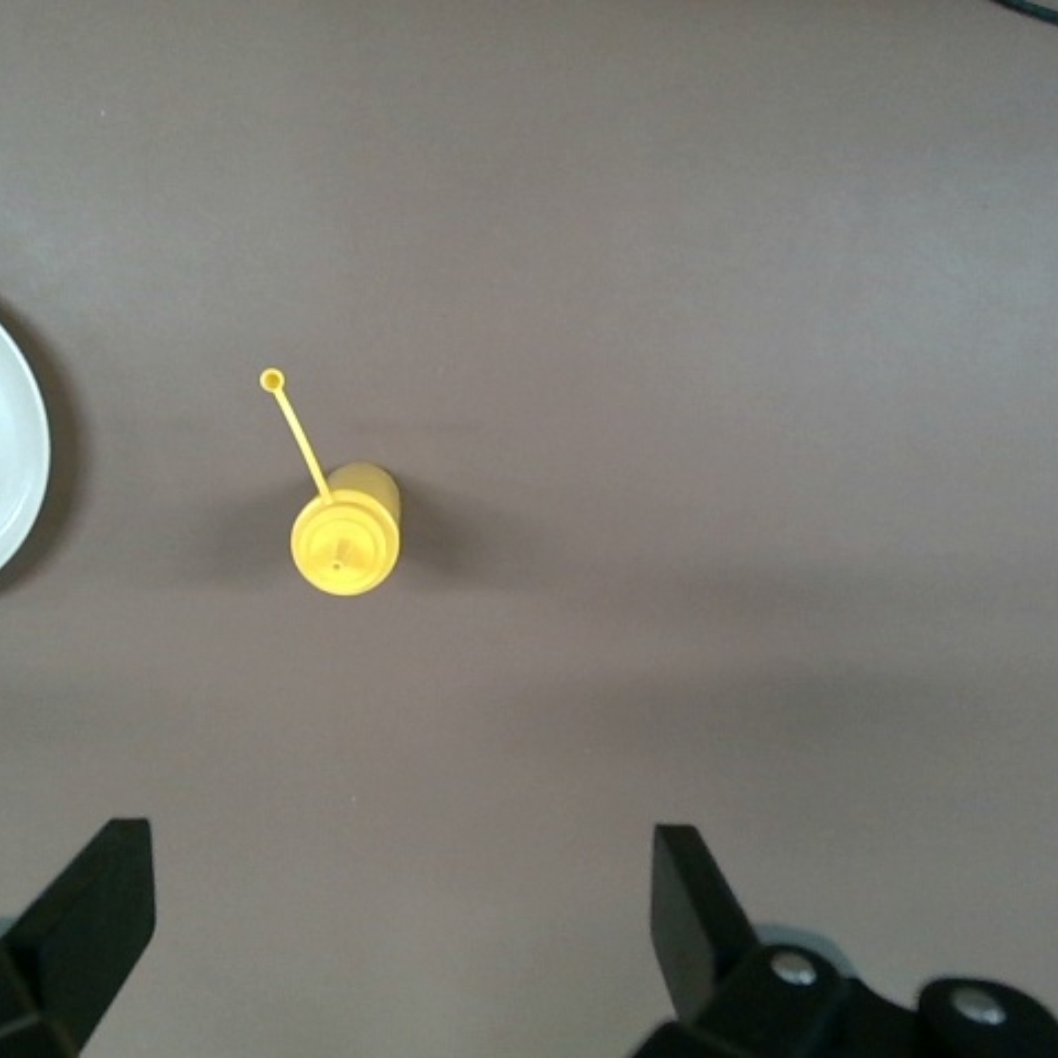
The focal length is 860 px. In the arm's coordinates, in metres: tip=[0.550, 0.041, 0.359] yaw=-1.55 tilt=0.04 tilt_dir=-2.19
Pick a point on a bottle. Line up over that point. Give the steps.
Bottle: at (347, 536)
Spot straight below the gripper: (423, 548)
Error right in the image ~ -0.031 m
Error up in the image ~ 0.030 m
Image right, in the arm's axes = (cos(yaw), sin(yaw)) = (cos(-1.55), sin(-1.55)) = (0.021, -1.000)
Image up, in the arm's axes = (-sin(yaw), cos(yaw)) = (1.000, 0.021)
Move = error right * image right + error up * image up = -0.031 * (0.021, -1.000) + 0.030 * (1.000, 0.021) = (0.029, 0.032) m
Goal = tip + move = (0.550, 0.041) + (0.029, 0.032) = (0.579, 0.073) m
Length of the move = sqrt(0.029**2 + 0.032**2) = 0.043 m
Already lined up (within 0.02 m)? 0.043 >= 0.02, so no
